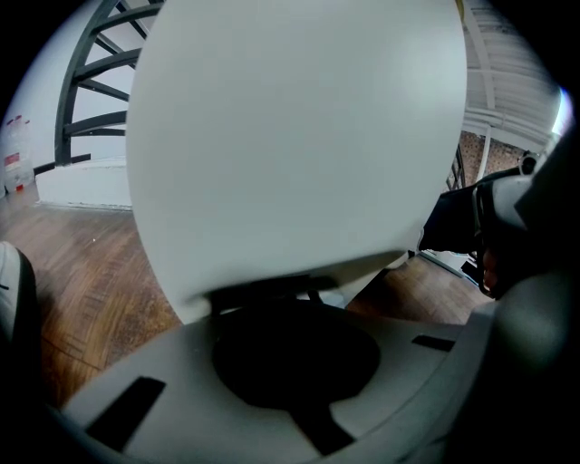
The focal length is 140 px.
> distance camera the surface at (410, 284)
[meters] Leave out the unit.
0.254
